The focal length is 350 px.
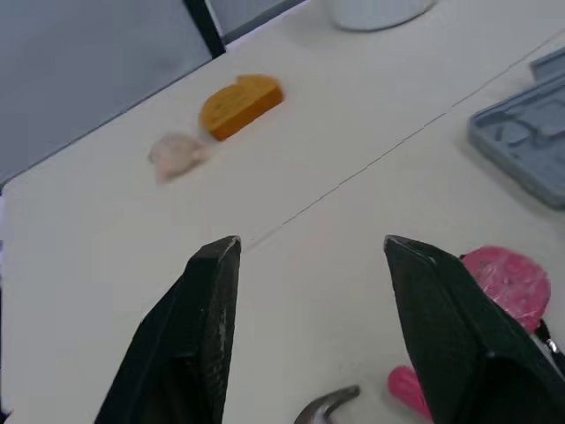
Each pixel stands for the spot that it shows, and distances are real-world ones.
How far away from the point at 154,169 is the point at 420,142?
0.337 meters

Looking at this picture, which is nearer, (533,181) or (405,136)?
(533,181)

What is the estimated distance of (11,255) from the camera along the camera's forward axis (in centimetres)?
46.1

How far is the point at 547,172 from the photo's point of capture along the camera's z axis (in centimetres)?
29.4

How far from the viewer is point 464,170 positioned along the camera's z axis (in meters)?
0.328

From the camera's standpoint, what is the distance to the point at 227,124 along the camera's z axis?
0.448 metres

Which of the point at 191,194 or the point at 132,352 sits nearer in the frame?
the point at 132,352

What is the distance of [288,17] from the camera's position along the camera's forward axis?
2.267 feet

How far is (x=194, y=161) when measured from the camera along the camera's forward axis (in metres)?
0.416

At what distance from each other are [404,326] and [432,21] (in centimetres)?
54.0

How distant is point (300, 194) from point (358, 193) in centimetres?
6.1

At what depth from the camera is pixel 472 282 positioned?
7.0 centimetres

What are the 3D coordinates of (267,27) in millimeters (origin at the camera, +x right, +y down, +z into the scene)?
(-33, -370, 690)

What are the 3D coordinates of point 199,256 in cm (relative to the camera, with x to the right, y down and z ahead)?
(-1.9, 1.0, 7.9)

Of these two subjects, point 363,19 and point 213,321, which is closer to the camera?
point 213,321

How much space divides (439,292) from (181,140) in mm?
403

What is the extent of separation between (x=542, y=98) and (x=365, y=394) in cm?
32.4

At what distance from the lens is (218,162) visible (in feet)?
1.446

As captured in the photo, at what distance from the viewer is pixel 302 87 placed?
0.490 m

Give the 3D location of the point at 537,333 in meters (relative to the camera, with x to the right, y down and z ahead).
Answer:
(0.167, 0.080, 0.228)

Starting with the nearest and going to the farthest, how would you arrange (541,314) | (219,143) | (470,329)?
(470,329) → (541,314) → (219,143)

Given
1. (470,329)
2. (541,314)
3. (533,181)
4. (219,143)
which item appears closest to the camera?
(470,329)

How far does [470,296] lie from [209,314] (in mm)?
50
